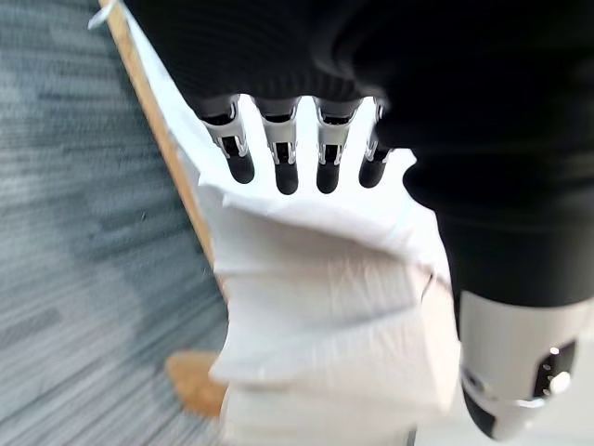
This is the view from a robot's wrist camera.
**Question:** Which one is closer to the lens, pixel (471,240) or pixel (48,321), in this image?
A) pixel (471,240)
B) pixel (48,321)
**Answer:** A)

**Question:** Which one is closer to the lens, pixel (564,97) or pixel (468,362), in this image?
A) pixel (564,97)
B) pixel (468,362)
**Answer:** A)

**Question:** Which one is closer to the lens, pixel (101,191) or pixel (548,321), in this image?
A) pixel (548,321)
B) pixel (101,191)
**Answer:** A)

**Question:** Distance of pixel (566,121) from the lens?
A) 2.3 cm
B) 8.5 cm
C) 4.4 cm
D) 16.4 cm
**Answer:** C)

**Question:** What distance separates pixel (471,240) from pixel (468,362)?
A) 3.8 cm
B) 2.1 cm
**Answer:** A)

**Question:** Quick check: how far is pixel (48,321) from pixel (101,191)?
A) 17.2 cm
B) 25.7 cm
C) 57.1 cm
D) 38.3 cm
**Answer:** B)

